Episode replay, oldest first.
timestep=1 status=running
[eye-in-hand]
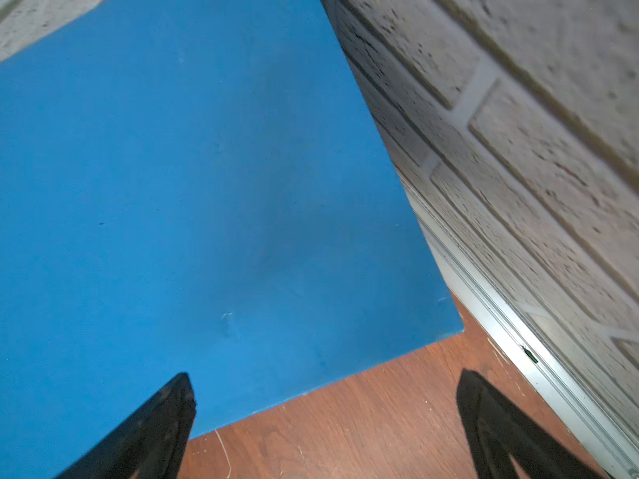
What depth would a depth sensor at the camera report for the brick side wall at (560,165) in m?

0.107 m.

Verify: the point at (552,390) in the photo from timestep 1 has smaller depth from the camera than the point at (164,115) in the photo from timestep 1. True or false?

False.

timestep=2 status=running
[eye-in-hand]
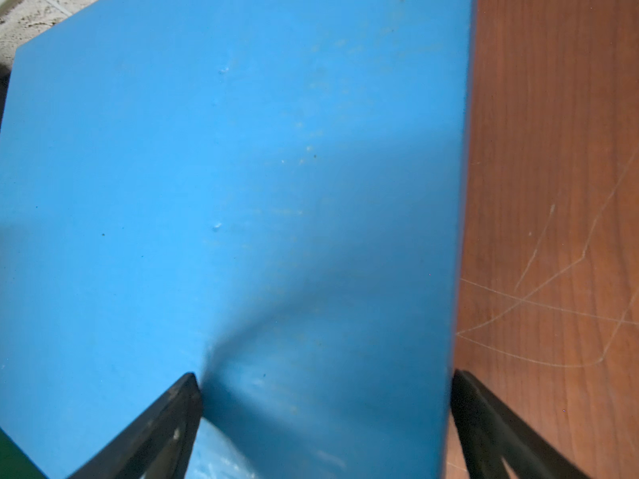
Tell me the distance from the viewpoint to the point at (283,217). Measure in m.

0.089 m.

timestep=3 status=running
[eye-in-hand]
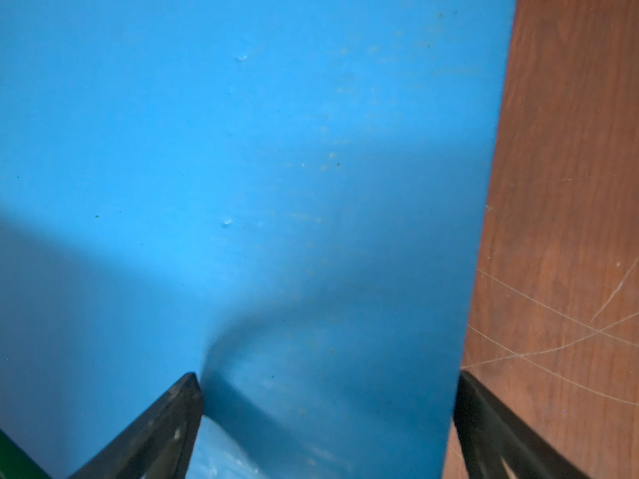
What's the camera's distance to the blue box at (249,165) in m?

0.085 m.

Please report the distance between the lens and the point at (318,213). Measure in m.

0.078 m.

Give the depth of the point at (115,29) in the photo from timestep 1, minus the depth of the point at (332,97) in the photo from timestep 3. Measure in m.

0.088 m.

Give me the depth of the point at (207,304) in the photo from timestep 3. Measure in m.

0.094 m.

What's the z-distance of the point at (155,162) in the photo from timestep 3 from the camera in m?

0.100 m.

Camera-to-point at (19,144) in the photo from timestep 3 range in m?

0.131 m.

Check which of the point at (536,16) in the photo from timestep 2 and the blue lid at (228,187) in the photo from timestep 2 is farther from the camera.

The point at (536,16) in the photo from timestep 2.

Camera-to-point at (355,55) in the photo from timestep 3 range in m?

0.073 m.

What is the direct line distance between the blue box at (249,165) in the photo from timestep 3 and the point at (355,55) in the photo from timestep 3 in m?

0.043 m.

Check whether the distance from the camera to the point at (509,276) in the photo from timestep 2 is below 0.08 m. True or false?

False.

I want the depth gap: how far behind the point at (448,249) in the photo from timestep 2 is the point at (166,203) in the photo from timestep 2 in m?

0.046 m.

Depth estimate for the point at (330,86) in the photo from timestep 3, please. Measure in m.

0.076 m.

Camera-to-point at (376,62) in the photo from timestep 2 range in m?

0.080 m.

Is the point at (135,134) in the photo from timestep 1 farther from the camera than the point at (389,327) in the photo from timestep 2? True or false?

True.

